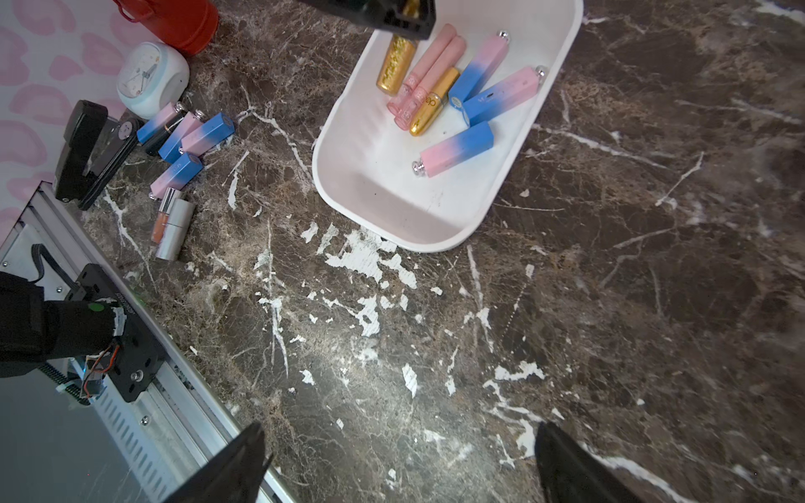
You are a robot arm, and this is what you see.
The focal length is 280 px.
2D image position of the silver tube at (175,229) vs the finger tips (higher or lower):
higher
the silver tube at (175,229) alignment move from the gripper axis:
28.5 centimeters to the left, 4.7 centimeters down
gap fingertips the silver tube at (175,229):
39.3 centimeters
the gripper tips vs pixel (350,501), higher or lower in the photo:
higher
